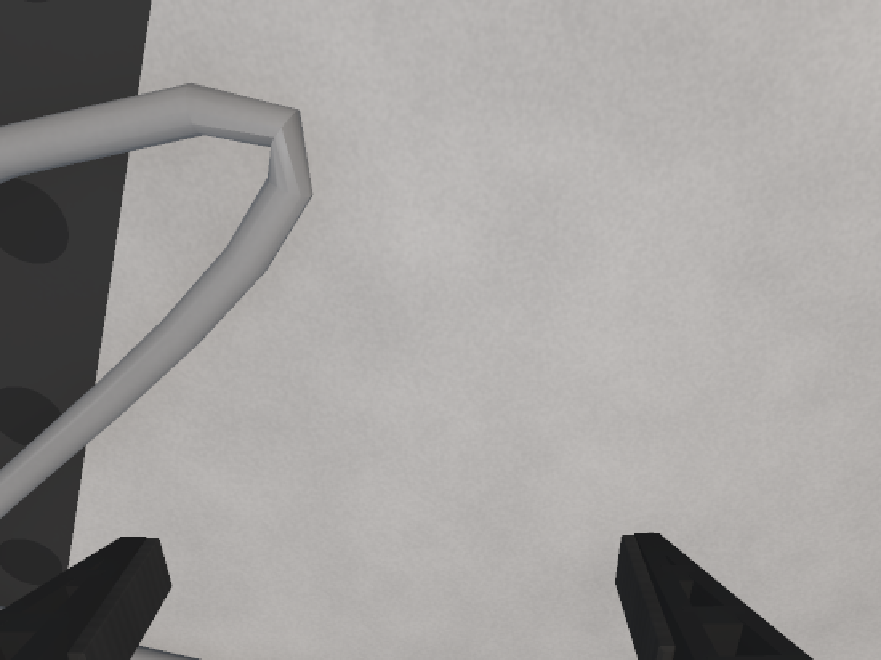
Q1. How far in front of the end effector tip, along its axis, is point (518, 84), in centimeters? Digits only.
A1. 2.0

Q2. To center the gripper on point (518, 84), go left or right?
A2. right

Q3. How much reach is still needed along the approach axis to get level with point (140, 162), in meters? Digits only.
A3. 0.022

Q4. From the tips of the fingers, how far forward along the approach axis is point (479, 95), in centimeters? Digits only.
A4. 2.0

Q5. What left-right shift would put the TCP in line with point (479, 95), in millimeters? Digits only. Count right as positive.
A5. 13

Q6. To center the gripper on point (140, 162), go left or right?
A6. left

